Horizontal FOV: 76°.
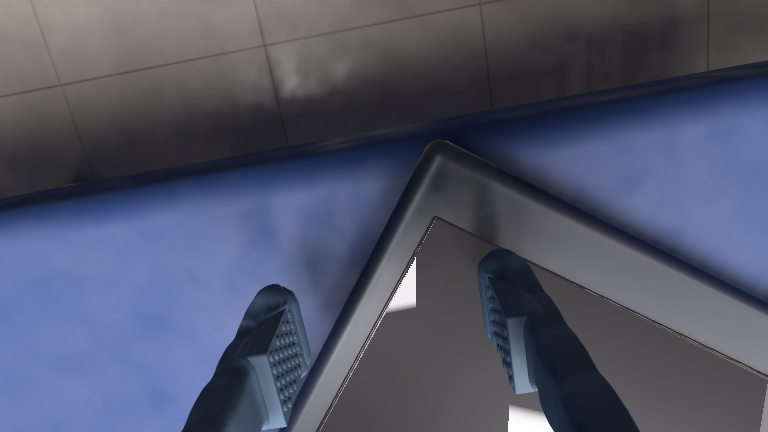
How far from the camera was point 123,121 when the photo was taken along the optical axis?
96.1 centimetres

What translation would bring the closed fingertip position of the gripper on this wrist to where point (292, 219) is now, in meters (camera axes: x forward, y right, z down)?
(0.022, -0.039, -0.032)

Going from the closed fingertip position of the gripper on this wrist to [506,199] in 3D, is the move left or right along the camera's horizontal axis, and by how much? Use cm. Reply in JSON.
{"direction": "right", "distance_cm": 4.2}

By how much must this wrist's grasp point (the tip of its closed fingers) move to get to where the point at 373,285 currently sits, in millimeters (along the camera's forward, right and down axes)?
(17, -7, -7)

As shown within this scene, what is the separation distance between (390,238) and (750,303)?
141mm

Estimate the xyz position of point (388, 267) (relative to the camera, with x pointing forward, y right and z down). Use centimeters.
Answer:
(18.8, 0.2, 2.0)

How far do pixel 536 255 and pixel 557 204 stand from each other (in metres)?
0.02

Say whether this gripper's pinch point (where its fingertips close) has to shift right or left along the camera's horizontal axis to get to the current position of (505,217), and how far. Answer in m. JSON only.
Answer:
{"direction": "right", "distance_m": 0.042}

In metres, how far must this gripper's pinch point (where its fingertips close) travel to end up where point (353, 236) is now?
0.04

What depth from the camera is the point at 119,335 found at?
8.34 inches

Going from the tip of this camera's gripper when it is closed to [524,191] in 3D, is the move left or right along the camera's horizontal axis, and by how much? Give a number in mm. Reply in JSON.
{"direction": "right", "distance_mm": 48}

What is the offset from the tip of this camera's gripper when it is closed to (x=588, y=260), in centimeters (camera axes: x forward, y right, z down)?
(1.3, 7.4, -1.7)

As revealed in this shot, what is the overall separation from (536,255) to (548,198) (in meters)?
0.02

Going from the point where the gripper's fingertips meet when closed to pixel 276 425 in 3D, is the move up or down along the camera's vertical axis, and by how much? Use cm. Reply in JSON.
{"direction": "down", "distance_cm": 2.7}

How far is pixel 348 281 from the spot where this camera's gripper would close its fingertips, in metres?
0.04

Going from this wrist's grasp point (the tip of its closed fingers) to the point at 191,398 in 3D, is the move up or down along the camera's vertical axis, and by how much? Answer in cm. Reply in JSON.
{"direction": "down", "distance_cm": 4.8}

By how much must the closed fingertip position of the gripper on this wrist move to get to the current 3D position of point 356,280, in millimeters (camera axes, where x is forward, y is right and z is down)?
(29, -14, -7)

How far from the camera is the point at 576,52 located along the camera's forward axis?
91.4cm

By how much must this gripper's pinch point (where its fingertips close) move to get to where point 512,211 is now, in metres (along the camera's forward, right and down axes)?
(0.007, 0.044, -0.035)

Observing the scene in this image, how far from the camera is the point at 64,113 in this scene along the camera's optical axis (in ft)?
3.14
